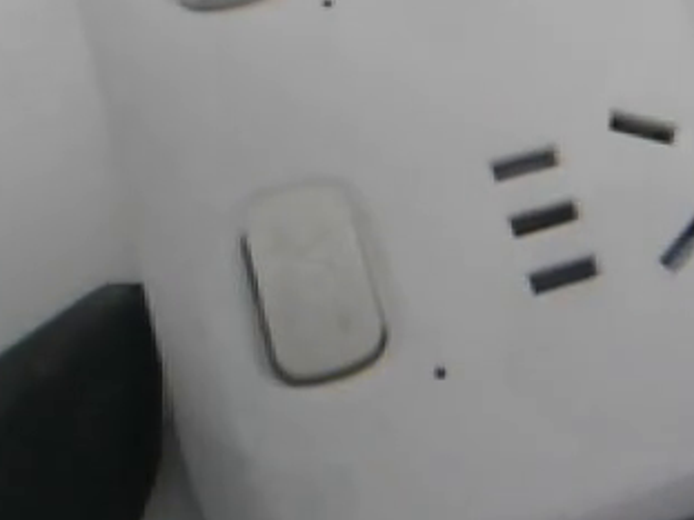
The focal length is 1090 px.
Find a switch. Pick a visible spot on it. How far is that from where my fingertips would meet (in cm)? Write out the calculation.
Where the fingertips would meet: pixel (511, 408), depth: about 12.0 cm
Switch: pixel (319, 312), depth: about 10.0 cm
Forward = object depth - fingertip depth = 10.0 - 12.0 = -2.0 cm
Right of the fingertips: about -1.8 cm
Down from the fingertips: about -1.4 cm
Distance = sqrt(forward^2 + right^2 + down^2) = sqrt((-2.0)^2 + (-1.8)^2 + (-1.4)^2) = 3.0 cm
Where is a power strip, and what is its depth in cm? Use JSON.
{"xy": [497, 310], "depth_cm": 10.2}
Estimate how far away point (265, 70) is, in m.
0.108
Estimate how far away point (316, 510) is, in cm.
9.4
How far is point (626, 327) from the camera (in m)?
0.103
